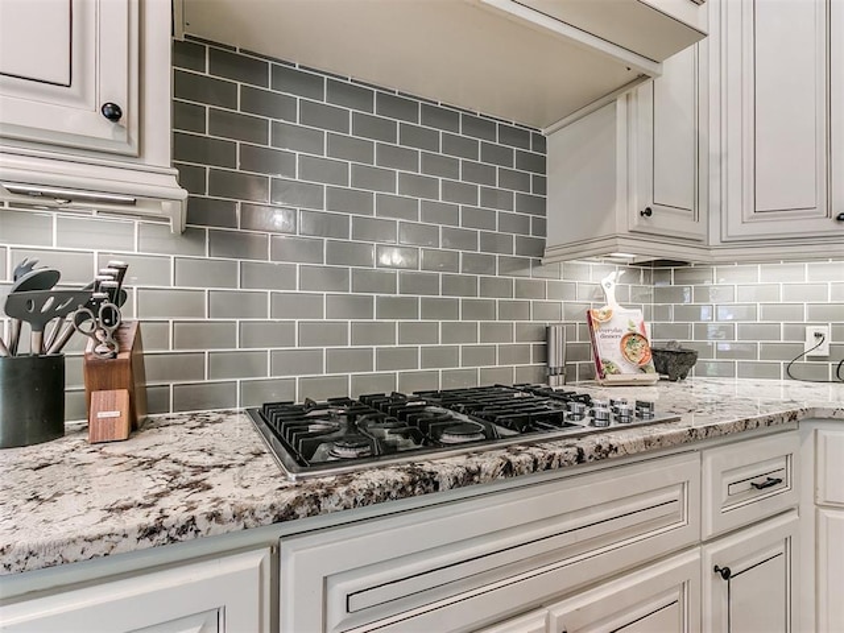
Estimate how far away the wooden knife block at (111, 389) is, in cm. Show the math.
Edges: (119, 327), (128, 439)
Actual span ≈ 20.4 cm
Span in pixels = sqrt((128 - 119)^2 + (439 - 327)^2) = 112 px
Focal length ≈ 450 px
Distance from the camera = focal length * actual span / span in pixels = 450 * 20.4 / 112 = 82.0 cm
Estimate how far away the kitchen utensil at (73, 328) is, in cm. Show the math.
Edges: (89, 308), (47, 355)
Actual span ≈ 11.5 cm
Span in pixels = sqrt((89 - 47)^2 + (355 - 308)^2) = 63 px
Distance from the camera = focal length * actual span / span in pixels = 450 * 11.5 / 63 = 82.1 cm
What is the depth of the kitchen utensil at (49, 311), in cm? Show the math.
Edges: (6, 296), (91, 296)
Actual span ≈ 14.8 cm
Span in pixels = 91 - 6 = 85 px
Distance from the camera = focal length * actual span / span in pixels = 450 * 14.8 / 85 = 78.4 cm
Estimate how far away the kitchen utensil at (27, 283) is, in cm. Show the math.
Edges: (57, 270), (9, 355)
Actual span ≈ 17.6 cm
Span in pixels = sqrt((57 - 9)^2 + (355 - 270)^2) = 98 px
Distance from the camera = focal length * actual span / span in pixels = 450 * 17.6 / 98 = 80.8 cm
